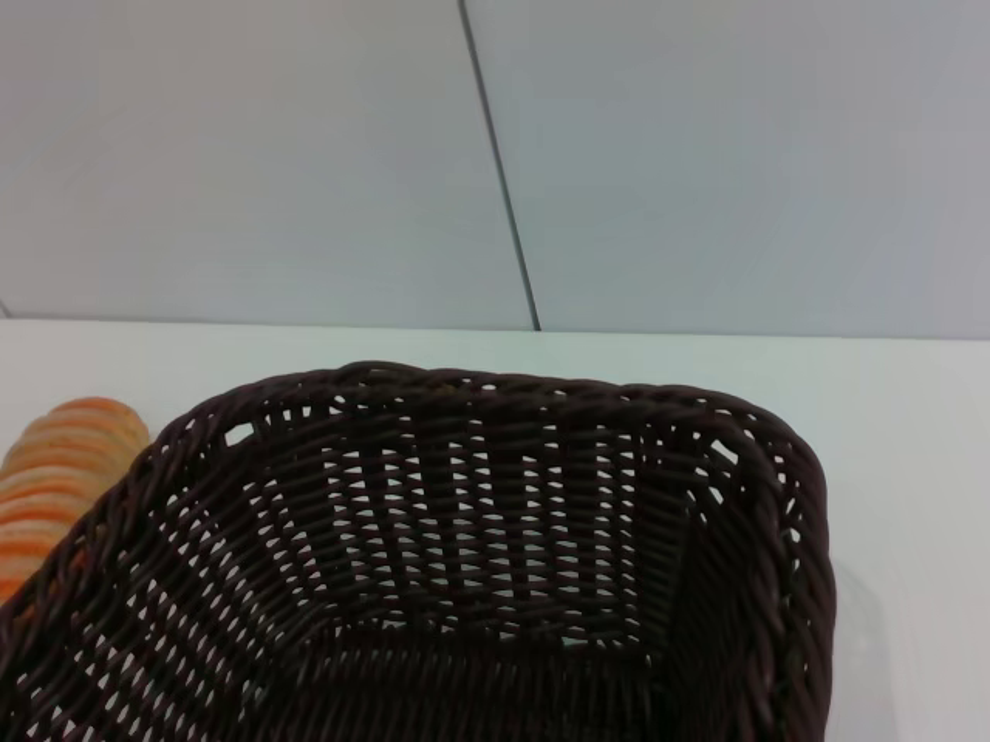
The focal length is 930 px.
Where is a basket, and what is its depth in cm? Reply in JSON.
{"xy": [362, 549], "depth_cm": 35.7}
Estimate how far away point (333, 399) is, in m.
0.324
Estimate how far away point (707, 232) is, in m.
0.447
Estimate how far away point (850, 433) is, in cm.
41.9
